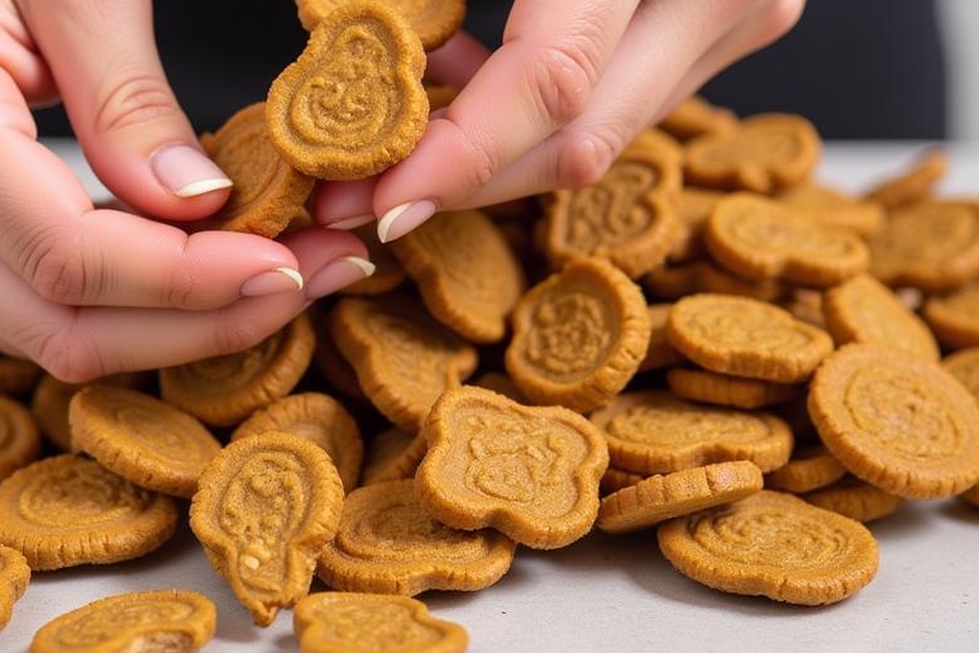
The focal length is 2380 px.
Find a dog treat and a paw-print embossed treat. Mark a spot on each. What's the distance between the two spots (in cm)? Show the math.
Dog treat: at (773, 551), depth: about 45.1 cm
Paw-print embossed treat: at (75, 514), depth: about 46.6 cm
Offset across the image: about 13.4 cm
Depth offset = 46.6 - 45.1 = 1.5 cm
Straight-line distance = sqrt(offset across the image^2 + depth offset^2) = sqrt(13.4^2 + 1.5^2) = 13.5 cm
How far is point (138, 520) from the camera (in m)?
0.462
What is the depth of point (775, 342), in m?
0.483
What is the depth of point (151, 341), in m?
0.470
